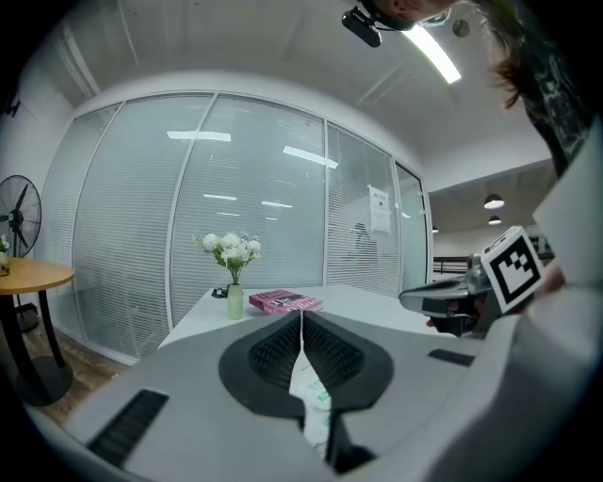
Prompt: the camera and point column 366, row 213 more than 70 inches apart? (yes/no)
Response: no

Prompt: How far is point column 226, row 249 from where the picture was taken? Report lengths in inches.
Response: 15.0 inches

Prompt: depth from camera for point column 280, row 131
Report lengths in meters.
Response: 1.049 meters

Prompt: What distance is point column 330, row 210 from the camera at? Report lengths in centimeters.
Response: 115.8 centimeters

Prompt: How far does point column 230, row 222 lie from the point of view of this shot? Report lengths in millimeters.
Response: 876 millimeters

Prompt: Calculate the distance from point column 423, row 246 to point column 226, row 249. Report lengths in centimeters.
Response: 263.8 centimeters

